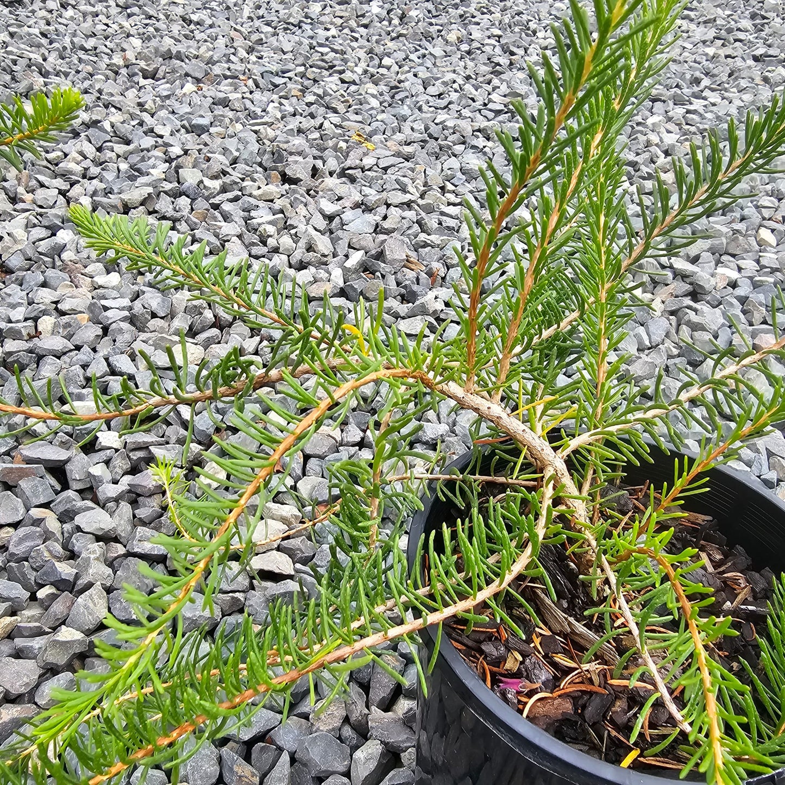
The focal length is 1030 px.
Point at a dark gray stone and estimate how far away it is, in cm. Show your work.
Location: (324, 754)
Edges: (297, 746), (350, 764)
Size in the image = √((350 − 297)² + (764 − 746)²) = 56 px
Real size ≈ 2.1 cm
Distance from the camera = focal length × real size / size in the image = 1030 × 2.1 / 56 = 38.6 cm
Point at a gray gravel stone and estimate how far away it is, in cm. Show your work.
Location: (45, 454)
Edges: (19, 451), (70, 456)
Size in the image = √((70 − 19)² + (456 − 451)²) = 51 px
Real size ≈ 2.5 cm
Distance from the camera = focal length × real size / size in the image = 1030 × 2.5 / 51 = 50.5 cm
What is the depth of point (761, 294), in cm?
63.1
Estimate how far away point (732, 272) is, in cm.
65.3
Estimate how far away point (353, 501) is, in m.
0.306
